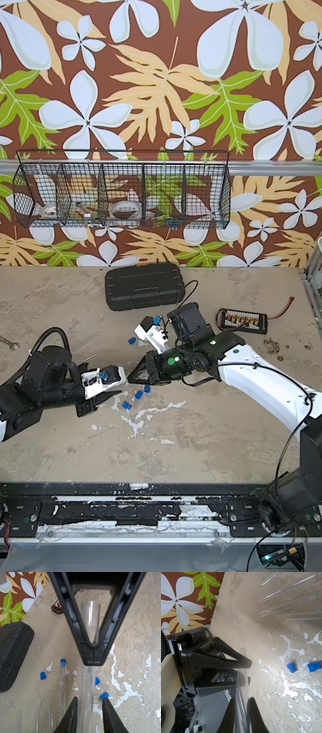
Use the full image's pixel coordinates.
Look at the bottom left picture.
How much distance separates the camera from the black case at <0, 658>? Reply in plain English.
About 0.292 metres from the camera.

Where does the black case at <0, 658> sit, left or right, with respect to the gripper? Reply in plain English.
Left for the black case at <0, 658>.

